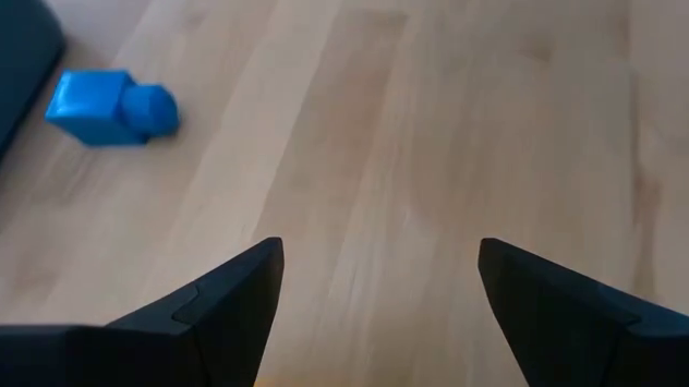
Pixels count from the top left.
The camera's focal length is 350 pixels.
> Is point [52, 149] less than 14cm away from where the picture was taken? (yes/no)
no
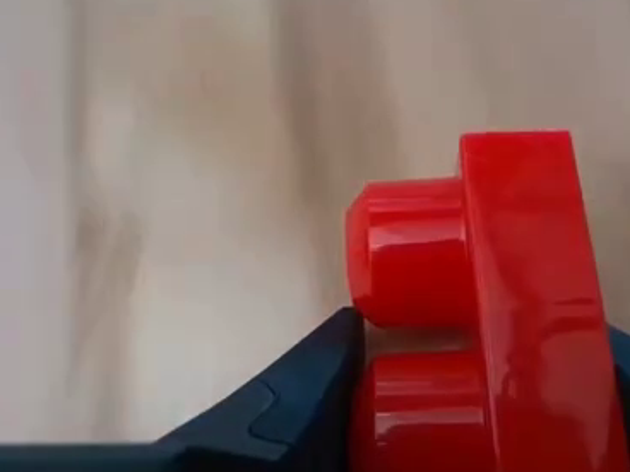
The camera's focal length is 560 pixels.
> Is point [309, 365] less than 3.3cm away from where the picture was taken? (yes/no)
no
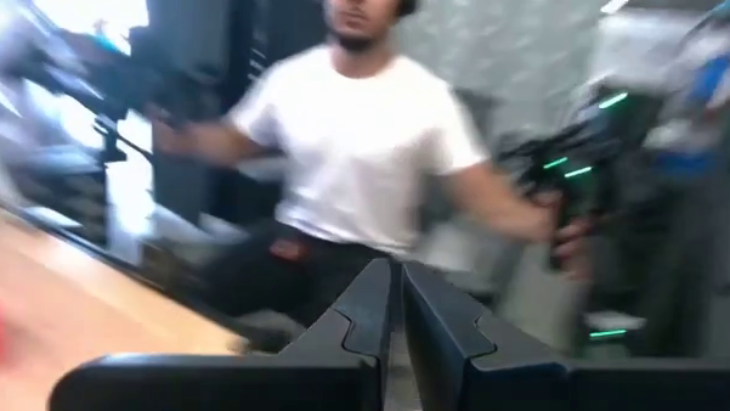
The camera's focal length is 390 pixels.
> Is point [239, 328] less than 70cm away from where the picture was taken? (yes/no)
yes
